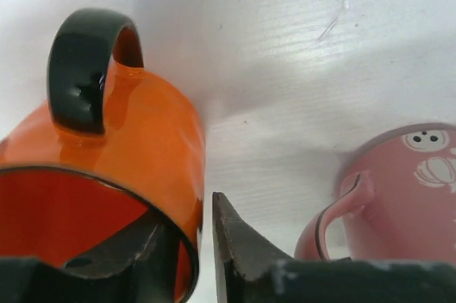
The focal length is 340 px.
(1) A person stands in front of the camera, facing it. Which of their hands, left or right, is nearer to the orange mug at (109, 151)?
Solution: Right.
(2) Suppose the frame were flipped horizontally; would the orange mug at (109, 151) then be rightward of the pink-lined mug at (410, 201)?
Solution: Yes.
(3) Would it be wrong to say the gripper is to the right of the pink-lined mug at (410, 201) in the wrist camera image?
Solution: Yes.
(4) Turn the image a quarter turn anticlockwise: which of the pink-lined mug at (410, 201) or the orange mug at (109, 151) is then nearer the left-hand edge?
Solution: The orange mug.
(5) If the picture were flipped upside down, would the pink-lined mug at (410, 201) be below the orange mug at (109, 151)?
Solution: No.
